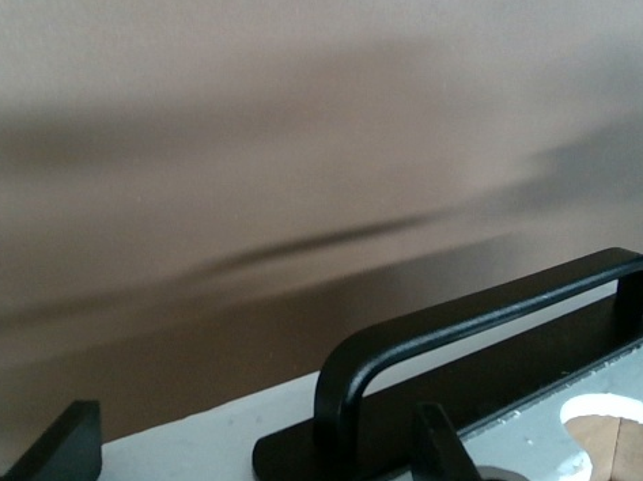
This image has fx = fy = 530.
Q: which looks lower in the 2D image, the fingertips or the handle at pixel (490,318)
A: the fingertips
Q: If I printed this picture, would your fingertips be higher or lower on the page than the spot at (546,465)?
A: higher
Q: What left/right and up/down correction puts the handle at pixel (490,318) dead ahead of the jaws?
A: right 7.2 cm / up 3.0 cm
